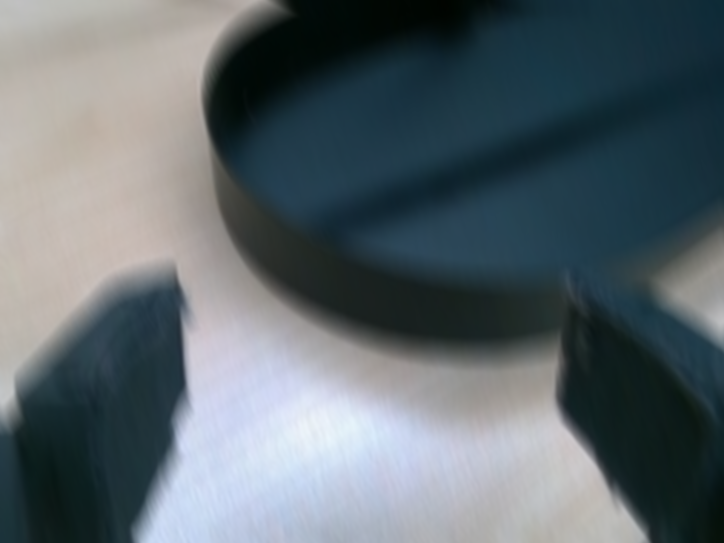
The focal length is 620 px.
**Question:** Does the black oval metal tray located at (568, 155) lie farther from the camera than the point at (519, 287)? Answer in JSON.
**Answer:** {"value": true}

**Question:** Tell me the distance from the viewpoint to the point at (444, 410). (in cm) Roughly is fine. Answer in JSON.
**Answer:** {"value_cm": 15}

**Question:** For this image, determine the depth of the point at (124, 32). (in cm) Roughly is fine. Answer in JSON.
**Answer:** {"value_cm": 26}

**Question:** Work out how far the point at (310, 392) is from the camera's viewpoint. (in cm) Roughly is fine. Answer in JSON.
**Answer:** {"value_cm": 15}

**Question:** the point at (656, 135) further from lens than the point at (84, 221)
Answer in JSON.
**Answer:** {"value": true}

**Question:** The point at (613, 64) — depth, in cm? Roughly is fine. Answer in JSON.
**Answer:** {"value_cm": 26}

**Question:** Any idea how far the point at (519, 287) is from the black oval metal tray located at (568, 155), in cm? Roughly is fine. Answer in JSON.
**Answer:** {"value_cm": 10}

